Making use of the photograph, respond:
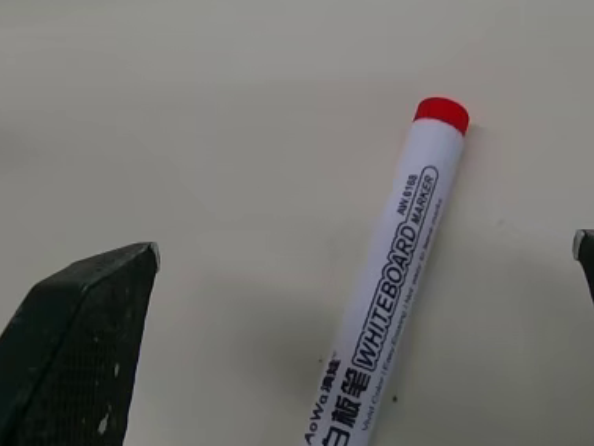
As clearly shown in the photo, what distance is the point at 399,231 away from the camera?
0.144 m

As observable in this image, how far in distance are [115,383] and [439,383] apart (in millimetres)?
78

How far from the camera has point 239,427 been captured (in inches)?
5.24

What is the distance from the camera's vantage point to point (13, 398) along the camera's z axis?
62mm

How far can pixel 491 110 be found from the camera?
161mm

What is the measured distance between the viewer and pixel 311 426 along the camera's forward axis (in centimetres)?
13.3

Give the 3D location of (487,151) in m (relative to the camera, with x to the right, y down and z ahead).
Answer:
(0.049, -0.018, 0.157)

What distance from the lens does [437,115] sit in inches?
5.94

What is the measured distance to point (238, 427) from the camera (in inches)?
5.24

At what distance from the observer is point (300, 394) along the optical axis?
13.6 centimetres

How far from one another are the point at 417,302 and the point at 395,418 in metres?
0.026

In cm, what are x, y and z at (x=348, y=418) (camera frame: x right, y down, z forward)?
(1.1, 4.1, 13.2)

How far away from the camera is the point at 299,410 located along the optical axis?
0.444 ft

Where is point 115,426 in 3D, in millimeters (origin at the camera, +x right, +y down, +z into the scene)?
(-24, 27, 83)
